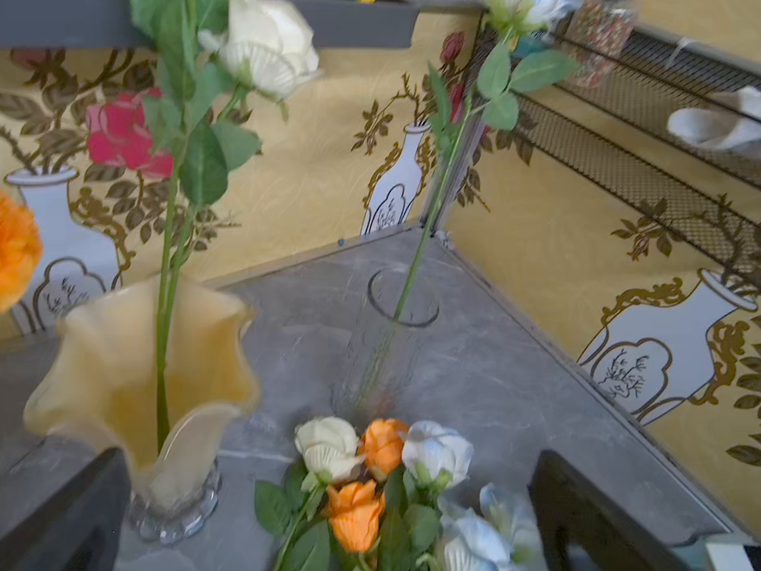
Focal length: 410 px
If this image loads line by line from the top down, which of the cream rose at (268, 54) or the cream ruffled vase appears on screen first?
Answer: The cream rose.
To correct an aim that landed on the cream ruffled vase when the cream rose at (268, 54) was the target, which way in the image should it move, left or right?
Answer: Right.
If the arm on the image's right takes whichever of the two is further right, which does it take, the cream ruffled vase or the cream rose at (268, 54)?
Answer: The cream rose.
